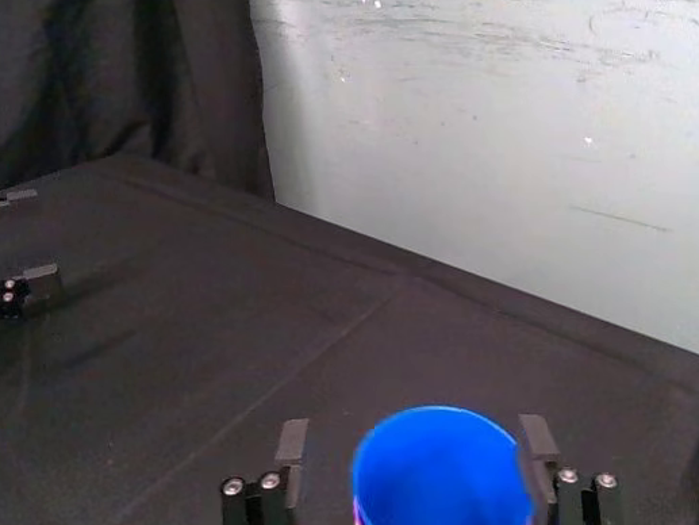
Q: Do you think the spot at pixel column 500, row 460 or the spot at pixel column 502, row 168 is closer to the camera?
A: the spot at pixel column 500, row 460
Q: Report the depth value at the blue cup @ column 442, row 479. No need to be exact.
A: roughly 0.23 metres
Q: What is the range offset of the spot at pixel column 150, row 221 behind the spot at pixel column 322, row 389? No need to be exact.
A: roughly 0.25 metres
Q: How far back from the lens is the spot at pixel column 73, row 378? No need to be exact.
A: roughly 0.41 metres
